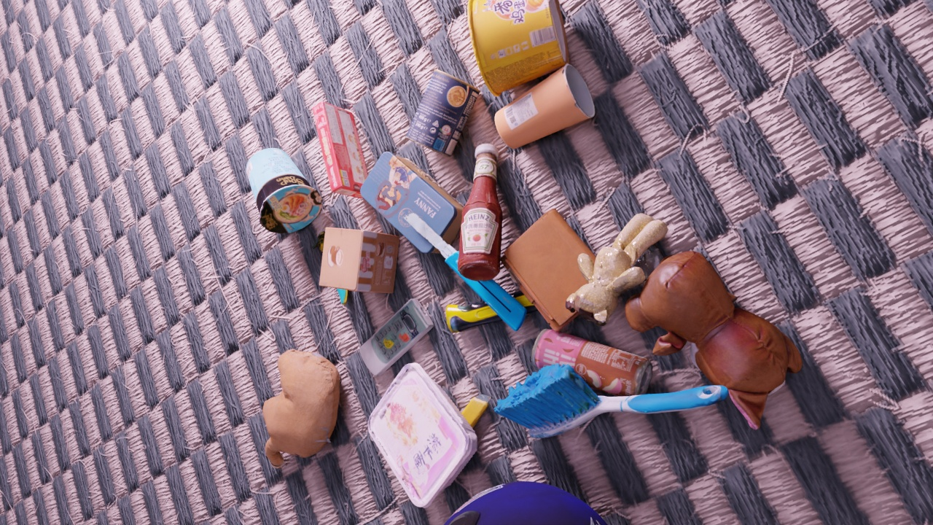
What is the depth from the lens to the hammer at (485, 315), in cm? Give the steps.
Edges: (445, 318), (660, 260)
Physical span across the view ≈ 30.6 cm
Span in pixels = √((660 − 445)² + (318 − 260)²) = 223 px
Focal length ≈ 670 px
Depth = focal length × physical span ÷ span in pixels = 670 × 30.6 ÷ 223 = 91.9 cm
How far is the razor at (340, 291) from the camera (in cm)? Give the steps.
Edges: (318, 235), (346, 304)
Physical span across the view ≈ 12.4 cm
Span in pixels = √((346 − 318)² + (304 − 235)²) = 74 px
Depth = focal length × physical span ÷ span in pixels = 670 × 12.4 ÷ 74 = 112.3 cm
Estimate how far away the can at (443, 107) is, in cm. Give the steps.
Edges: (457, 77), (427, 147)
Physical span across the view ≈ 11.3 cm
Span in pixels = √((457 − 427)² + (147 − 77)²) = 76 px
Depth = focal length × physical span ÷ span in pixels = 670 × 11.3 ÷ 76 = 99.6 cm
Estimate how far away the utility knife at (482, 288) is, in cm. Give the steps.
Edges: (404, 214), (522, 322)
Physical span across the view ≈ 22.6 cm
Span in pixels = √((522 − 404)² + (322 − 214)²) = 160 px
Depth = focal length × physical span ÷ span in pixels = 670 × 22.6 ÷ 160 = 94.6 cm
